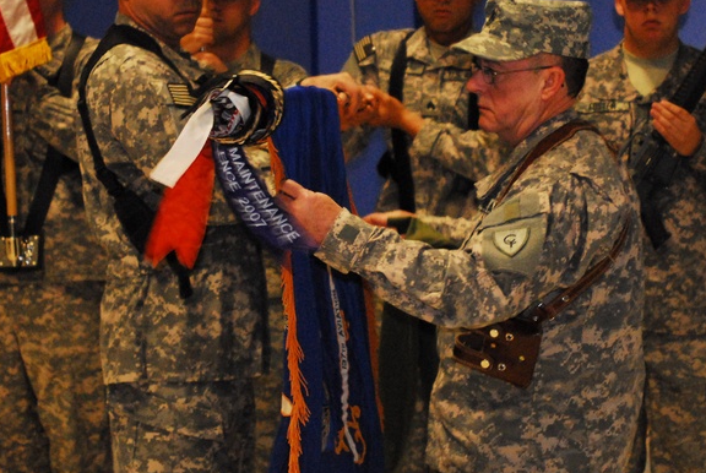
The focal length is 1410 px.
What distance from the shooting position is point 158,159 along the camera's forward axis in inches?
119

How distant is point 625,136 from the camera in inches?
156

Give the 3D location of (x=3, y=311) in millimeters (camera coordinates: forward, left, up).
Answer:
(4093, 1004, -215)

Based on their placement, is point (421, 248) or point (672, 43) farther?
point (672, 43)

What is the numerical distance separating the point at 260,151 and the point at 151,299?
0.44m

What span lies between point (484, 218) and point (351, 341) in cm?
57

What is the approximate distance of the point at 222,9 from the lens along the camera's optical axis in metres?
4.35

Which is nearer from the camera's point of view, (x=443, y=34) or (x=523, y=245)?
(x=523, y=245)

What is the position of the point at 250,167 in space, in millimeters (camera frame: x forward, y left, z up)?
(2682, 195, 132)

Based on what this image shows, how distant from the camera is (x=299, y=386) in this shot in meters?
2.98

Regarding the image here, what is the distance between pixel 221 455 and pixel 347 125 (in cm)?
85

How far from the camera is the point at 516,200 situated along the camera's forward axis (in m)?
2.59

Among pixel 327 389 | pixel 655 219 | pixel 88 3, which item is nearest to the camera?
pixel 327 389

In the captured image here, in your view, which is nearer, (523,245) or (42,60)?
(523,245)

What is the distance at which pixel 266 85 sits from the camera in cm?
265

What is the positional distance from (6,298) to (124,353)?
3.40 ft

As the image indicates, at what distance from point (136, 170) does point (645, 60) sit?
1618 millimetres

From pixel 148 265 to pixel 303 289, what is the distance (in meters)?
0.39

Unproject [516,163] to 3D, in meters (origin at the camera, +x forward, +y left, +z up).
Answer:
(2.73, -0.32, 0.14)

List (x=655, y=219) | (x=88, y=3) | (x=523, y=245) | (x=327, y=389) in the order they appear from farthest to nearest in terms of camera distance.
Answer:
(x=88, y=3) → (x=655, y=219) → (x=327, y=389) → (x=523, y=245)

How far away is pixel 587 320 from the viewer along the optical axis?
2.69 m

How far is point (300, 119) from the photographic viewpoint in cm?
296

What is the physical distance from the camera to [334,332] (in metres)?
3.06
